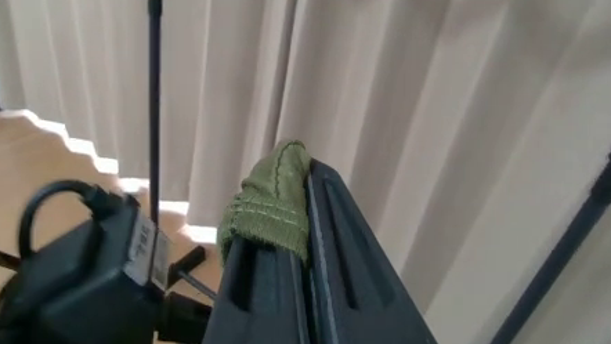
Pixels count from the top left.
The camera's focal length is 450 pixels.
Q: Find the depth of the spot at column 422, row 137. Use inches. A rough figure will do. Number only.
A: 34
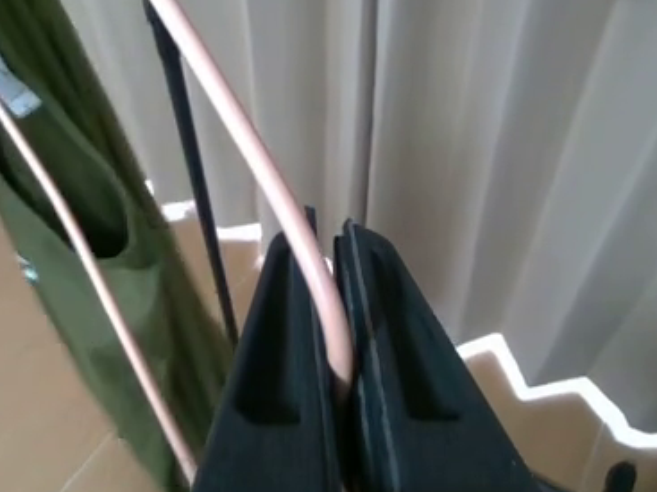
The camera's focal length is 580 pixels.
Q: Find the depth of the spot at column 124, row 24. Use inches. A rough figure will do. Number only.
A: 38
